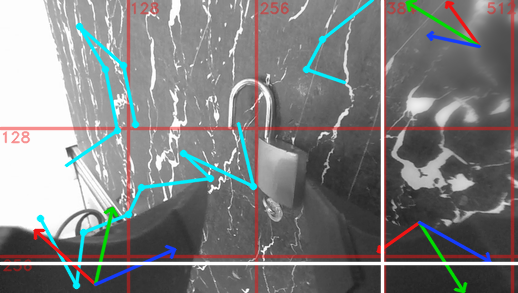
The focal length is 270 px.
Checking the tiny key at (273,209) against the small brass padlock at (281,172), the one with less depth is the small brass padlock.
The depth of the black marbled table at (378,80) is 4.4in.
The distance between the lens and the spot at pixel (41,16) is 18.0in.
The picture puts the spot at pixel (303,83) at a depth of 5.4in.
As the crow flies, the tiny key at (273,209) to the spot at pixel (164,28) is 6.4in.
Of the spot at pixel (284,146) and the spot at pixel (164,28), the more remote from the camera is the spot at pixel (164,28).
